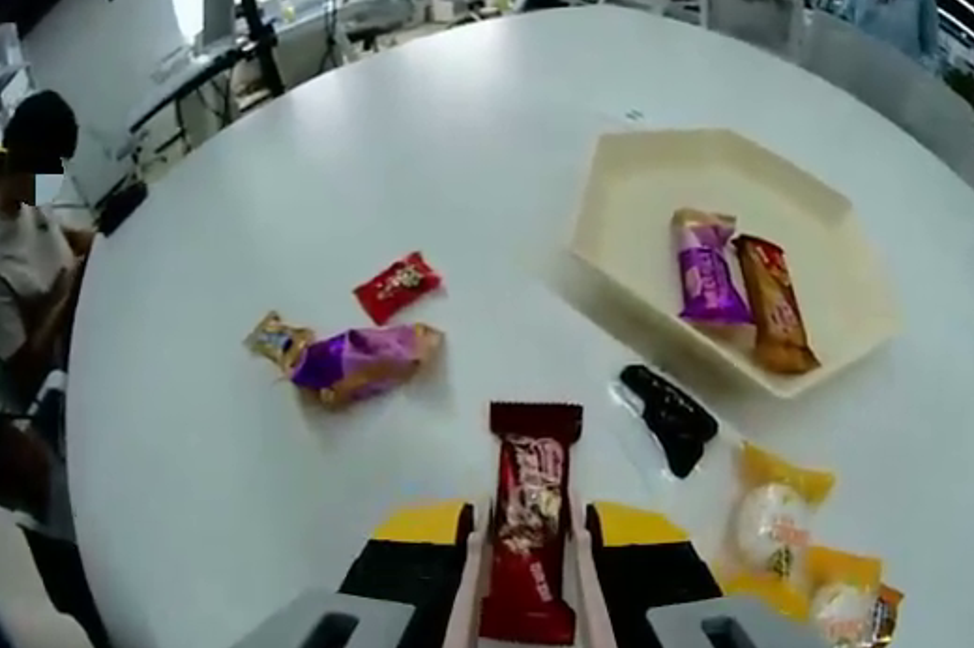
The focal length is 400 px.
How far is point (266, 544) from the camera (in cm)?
12.7
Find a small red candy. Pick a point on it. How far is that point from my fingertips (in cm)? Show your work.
Where the fingertips would meet: pixel (563, 481), depth ≈ 12.8 cm
Small red candy: pixel (399, 285), depth ≈ 19.7 cm
Forward = object depth − fingertip depth = 19.7 − 12.8 = 6.9 cm
Right of the fingertips ≈ -7.9 cm
Down from the fingertips ≈ -7.3 cm
Distance = √(forward² + right² + down²) = √(6.9² + (-7.9)² + (-7.3)²) = 12.8 cm
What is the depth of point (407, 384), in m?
0.17
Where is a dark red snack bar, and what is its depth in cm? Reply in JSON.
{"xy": [527, 504], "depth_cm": 12.9}
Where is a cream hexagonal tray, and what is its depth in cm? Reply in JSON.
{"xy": [622, 175], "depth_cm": 24.6}
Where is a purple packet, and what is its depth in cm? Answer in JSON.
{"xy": [707, 272], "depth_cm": 18.2}
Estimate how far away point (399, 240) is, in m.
0.23
